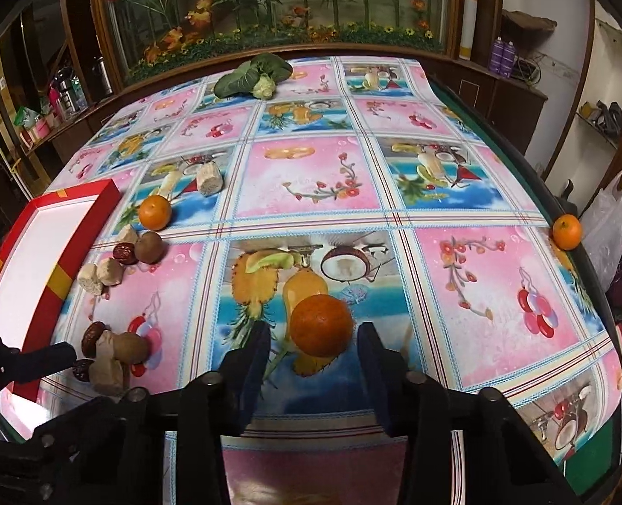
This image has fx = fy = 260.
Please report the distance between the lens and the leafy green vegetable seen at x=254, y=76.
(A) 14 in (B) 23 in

(A)

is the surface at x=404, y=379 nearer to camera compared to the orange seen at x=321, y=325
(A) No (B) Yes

(B)

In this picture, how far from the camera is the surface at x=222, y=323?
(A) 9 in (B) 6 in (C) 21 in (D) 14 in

(B)

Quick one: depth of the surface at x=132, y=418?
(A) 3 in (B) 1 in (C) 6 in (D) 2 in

(D)

